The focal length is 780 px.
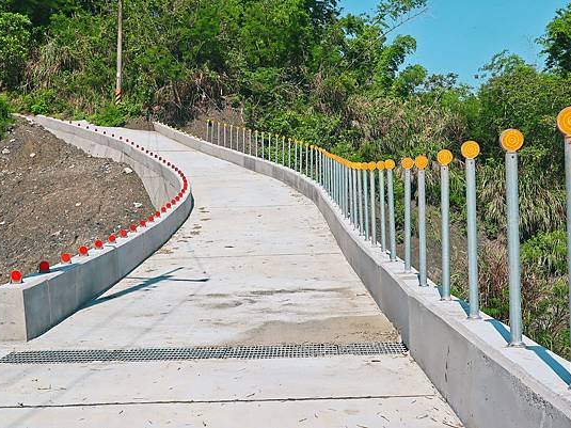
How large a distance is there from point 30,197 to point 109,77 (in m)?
17.4

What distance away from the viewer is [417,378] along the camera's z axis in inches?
222

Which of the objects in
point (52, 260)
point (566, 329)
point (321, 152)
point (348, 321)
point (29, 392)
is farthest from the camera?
point (52, 260)

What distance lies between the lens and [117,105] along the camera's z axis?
41300mm

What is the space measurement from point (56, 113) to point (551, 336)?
3503 cm

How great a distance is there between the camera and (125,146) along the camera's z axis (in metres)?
29.3

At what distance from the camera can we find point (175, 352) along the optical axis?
21.9 feet

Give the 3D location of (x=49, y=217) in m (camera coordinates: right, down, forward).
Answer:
(-7.77, 0.11, 25.63)

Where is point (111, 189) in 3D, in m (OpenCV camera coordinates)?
(-5.95, -0.84, 26.57)

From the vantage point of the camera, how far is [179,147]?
32.6 m

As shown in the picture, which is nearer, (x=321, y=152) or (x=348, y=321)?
(x=348, y=321)

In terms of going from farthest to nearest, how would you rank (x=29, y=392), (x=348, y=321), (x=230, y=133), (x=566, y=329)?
(x=230, y=133)
(x=566, y=329)
(x=348, y=321)
(x=29, y=392)

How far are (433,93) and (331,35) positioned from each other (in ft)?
23.8

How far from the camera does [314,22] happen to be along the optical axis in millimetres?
49610

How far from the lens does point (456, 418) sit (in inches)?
185

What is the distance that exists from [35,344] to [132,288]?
2.92 m

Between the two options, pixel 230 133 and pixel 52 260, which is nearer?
pixel 52 260

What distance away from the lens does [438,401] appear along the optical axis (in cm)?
508

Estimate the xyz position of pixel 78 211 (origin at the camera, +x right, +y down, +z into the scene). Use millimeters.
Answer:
(-6724, -69, 25249)

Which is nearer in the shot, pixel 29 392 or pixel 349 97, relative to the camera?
pixel 29 392

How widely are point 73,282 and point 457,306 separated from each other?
183 inches

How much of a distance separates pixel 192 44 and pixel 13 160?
12.0 m

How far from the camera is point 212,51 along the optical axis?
4066 centimetres
